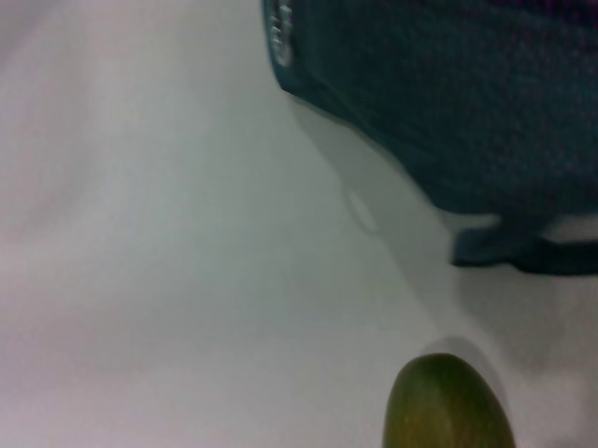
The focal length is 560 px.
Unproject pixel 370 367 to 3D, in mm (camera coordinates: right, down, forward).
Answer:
(29, 63, 254)

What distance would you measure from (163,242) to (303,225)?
0.068 m

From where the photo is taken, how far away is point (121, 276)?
27.1 cm

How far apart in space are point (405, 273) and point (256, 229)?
0.244 feet

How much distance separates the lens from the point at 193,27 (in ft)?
0.968

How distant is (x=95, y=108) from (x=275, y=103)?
90mm

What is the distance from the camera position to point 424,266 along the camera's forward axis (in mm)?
263

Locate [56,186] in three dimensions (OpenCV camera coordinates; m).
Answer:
(-0.123, -0.020, 0.282)

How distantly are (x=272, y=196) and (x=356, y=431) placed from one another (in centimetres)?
11.5

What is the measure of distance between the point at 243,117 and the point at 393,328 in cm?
12.9

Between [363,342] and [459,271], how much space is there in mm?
55

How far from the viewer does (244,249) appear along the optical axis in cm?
27.2

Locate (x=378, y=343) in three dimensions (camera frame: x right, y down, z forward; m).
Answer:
(0.033, 0.053, 0.257)

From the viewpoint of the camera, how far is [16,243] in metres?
0.276

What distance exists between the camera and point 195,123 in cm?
28.9

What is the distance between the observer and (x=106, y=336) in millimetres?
264

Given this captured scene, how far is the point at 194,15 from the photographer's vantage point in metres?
0.296

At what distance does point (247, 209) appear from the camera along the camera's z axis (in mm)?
277
